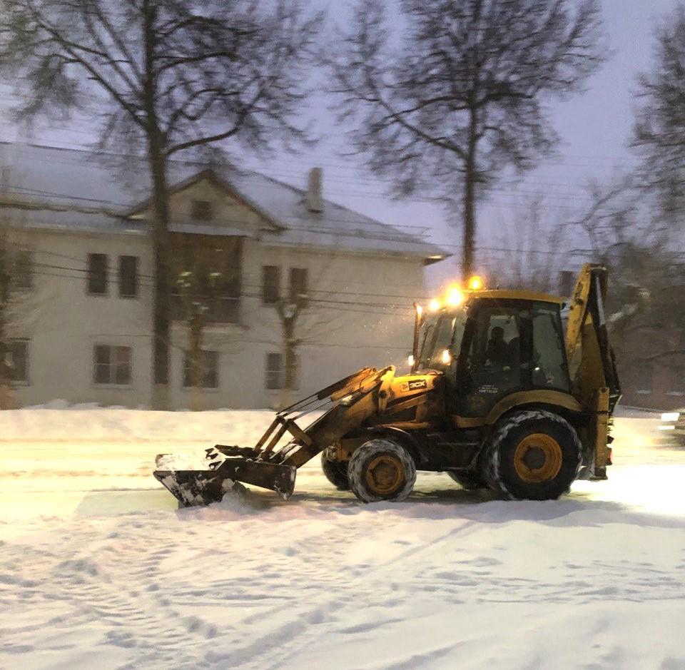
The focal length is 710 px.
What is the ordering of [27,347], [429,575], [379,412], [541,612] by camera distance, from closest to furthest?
[541,612], [429,575], [379,412], [27,347]

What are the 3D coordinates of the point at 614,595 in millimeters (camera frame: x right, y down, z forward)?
(1844, 1765, 4809)

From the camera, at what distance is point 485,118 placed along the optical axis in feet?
71.4

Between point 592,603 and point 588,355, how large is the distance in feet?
14.0

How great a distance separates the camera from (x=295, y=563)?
217 inches

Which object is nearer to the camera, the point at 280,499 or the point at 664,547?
the point at 664,547

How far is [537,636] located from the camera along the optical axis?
13.1 feet

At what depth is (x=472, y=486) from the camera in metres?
9.16

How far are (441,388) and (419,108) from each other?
16017 millimetres

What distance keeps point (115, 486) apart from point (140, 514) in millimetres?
2140

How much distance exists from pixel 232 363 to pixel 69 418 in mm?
13550

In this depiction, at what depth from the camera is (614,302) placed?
26.7m

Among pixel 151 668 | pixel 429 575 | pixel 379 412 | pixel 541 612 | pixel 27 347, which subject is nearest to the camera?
pixel 151 668

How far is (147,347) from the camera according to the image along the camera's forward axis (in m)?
27.4

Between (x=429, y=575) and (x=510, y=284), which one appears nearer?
(x=429, y=575)

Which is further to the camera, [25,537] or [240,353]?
[240,353]

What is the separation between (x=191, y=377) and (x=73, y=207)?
785 centimetres

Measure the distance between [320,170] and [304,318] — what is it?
725cm

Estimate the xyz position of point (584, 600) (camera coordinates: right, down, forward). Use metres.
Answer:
(1.60, 1.76, 4.71)

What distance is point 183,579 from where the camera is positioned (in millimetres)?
5121

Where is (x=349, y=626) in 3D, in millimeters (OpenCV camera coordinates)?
(40, 1740, 4230)

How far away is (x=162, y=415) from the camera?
623 inches

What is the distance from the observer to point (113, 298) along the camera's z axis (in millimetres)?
26984
